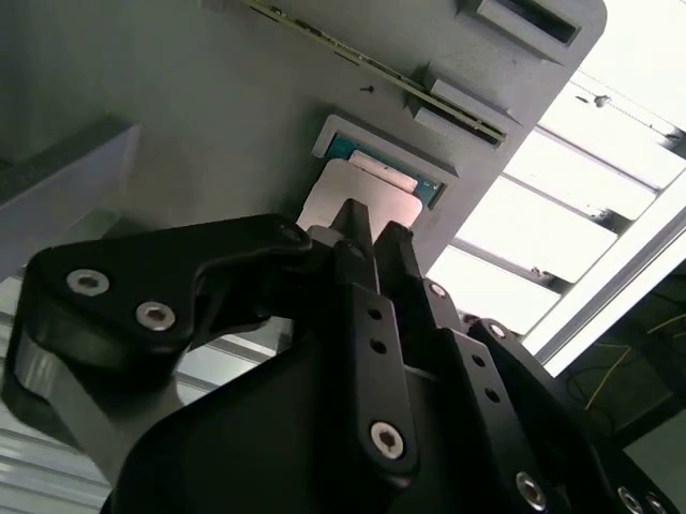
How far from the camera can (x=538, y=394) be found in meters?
0.101

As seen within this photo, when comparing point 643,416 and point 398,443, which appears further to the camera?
point 643,416

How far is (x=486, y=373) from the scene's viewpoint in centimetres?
9.1

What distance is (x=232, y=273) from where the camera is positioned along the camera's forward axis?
0.097 meters

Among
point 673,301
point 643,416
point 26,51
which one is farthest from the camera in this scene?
point 643,416

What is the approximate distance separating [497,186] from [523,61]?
0.173 feet

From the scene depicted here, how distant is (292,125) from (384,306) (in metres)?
0.099

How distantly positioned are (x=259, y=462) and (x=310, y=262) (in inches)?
2.35

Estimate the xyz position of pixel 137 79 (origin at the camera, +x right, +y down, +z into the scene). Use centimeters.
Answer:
(-7.9, -6.7, 16.3)

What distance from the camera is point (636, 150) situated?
0.581 ft

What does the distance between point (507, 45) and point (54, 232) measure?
17.1 centimetres

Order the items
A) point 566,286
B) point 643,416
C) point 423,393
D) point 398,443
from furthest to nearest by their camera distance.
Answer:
point 643,416
point 566,286
point 423,393
point 398,443

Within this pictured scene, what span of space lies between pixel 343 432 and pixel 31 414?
0.059 meters

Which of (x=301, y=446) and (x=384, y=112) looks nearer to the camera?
(x=301, y=446)

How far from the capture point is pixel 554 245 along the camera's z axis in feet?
0.662

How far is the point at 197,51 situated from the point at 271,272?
3.99 inches

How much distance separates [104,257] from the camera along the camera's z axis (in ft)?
0.253

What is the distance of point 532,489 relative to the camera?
0.066 m

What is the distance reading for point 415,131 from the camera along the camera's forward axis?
6.63 inches

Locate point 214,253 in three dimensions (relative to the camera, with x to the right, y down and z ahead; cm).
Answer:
(-2.8, 0.0, 9.3)

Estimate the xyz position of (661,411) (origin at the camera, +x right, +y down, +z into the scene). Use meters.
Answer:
(1.112, 0.549, 1.456)

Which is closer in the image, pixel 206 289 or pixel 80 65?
pixel 206 289

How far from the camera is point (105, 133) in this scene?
0.160 metres
